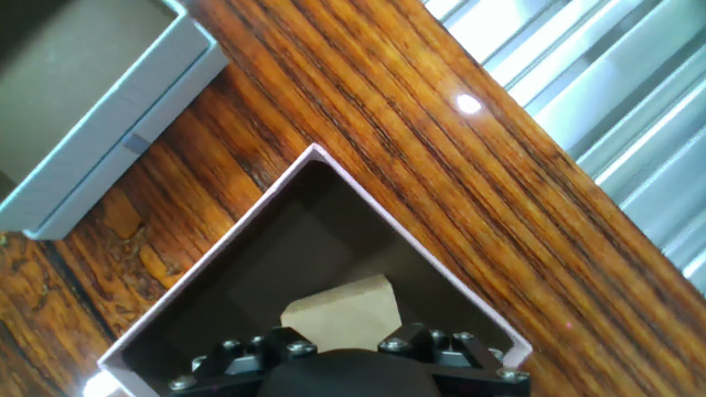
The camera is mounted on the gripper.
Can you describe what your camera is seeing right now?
My gripper is over an open pinkish box with a pale block inside, on a striped wooden surface with another open box to the upper left and a ridged silvery surface to the upper right.

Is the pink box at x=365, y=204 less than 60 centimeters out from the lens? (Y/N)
Y.

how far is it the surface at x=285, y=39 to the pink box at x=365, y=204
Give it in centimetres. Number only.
13.9

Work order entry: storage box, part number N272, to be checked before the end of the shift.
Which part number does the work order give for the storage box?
N272

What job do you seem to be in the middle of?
Picking up or placing a block

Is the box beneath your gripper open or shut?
Open

